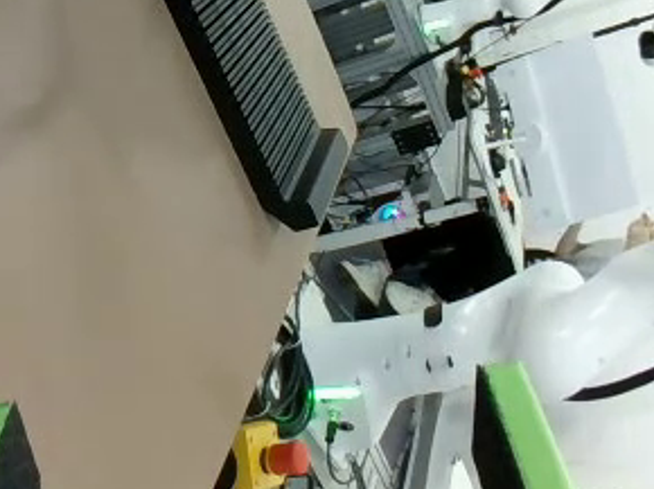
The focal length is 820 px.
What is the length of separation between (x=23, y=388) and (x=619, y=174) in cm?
258.9

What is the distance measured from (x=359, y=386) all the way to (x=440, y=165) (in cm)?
206.9

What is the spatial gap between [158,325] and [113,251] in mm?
70

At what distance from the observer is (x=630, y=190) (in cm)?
271.3

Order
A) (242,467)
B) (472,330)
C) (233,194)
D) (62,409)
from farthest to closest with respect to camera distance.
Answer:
(472,330)
(242,467)
(233,194)
(62,409)

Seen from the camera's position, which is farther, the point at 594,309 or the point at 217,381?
the point at 594,309

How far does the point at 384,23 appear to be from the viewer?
284.8 cm

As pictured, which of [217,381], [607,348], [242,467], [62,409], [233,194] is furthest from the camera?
[607,348]

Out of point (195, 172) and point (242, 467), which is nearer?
point (195, 172)

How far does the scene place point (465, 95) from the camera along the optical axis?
279.7cm

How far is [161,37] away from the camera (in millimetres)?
692

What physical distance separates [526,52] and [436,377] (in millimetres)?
2085

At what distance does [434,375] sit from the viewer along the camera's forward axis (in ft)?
3.449

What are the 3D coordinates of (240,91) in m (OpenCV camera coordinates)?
(-0.082, -0.147, 0.772)

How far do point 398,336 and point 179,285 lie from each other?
490 millimetres

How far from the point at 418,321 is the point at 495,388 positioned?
0.947 m

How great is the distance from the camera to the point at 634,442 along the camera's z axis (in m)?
3.208

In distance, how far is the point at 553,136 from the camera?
287.4 cm

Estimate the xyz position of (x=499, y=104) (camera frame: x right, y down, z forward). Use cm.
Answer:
(63.6, -49.3, 290.6)

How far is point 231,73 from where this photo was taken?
0.759m

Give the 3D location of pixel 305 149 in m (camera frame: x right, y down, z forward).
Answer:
(-0.023, -0.103, 0.893)

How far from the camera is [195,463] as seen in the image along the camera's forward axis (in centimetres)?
60.6

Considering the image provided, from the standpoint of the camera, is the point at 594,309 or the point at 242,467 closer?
the point at 242,467
